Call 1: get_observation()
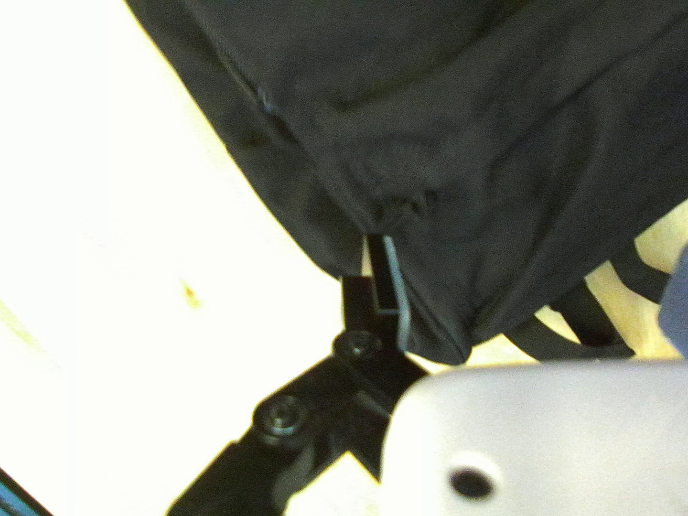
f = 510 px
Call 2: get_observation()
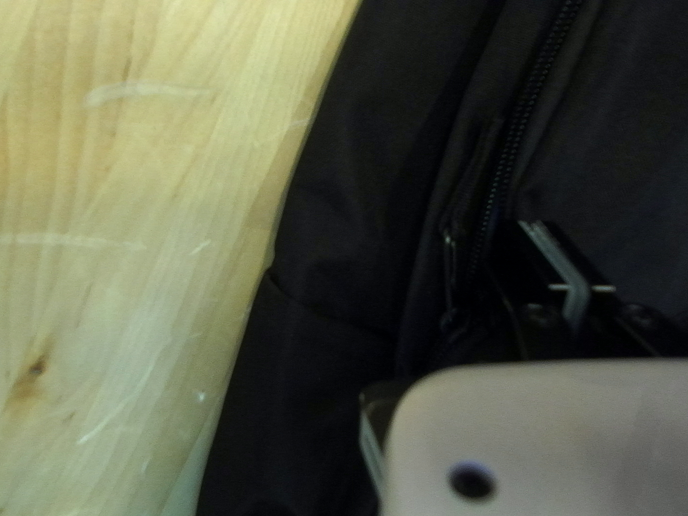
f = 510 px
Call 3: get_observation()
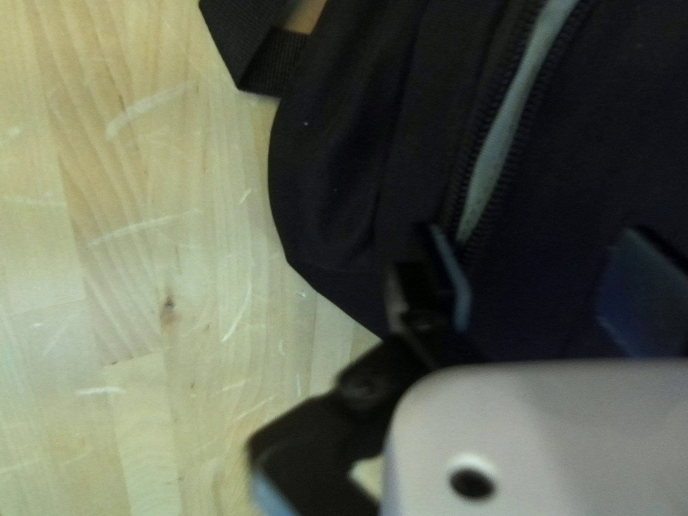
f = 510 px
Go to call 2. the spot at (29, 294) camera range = 14.1 cm.
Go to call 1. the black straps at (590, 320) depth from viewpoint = 38.7 cm.
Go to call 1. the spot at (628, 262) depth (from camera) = 39.6 cm.
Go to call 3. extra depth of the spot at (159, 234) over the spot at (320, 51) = 3.0 cm.
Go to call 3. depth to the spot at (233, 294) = 24.9 cm.
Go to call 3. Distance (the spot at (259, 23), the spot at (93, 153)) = 7.7 cm.
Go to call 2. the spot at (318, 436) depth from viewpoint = 19.8 cm.
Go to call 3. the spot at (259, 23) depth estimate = 18.3 cm.
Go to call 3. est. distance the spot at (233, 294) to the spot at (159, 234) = 5.2 cm.
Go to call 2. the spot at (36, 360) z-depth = 15.1 cm.
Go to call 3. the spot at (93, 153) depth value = 18.3 cm.
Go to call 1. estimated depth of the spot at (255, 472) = 8.8 cm.
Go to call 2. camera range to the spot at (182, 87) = 14.5 cm.
